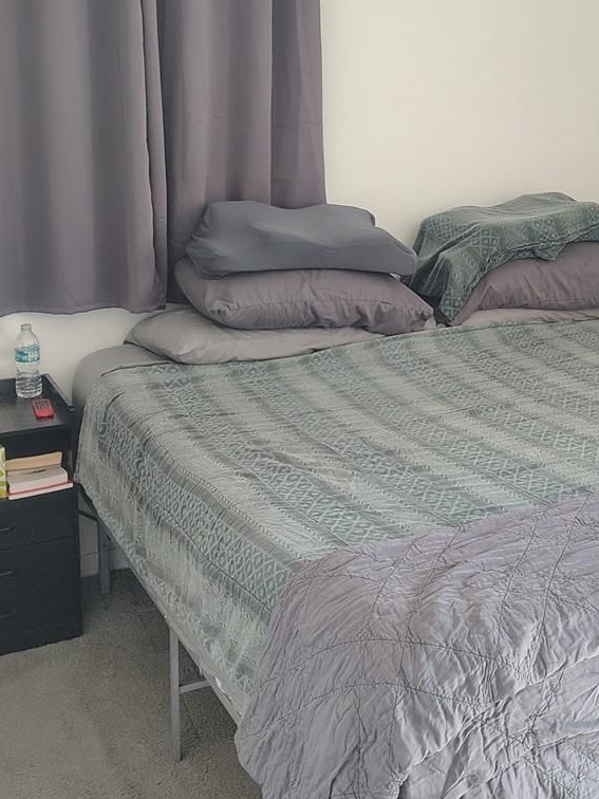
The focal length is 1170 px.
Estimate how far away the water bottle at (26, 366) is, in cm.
326.1
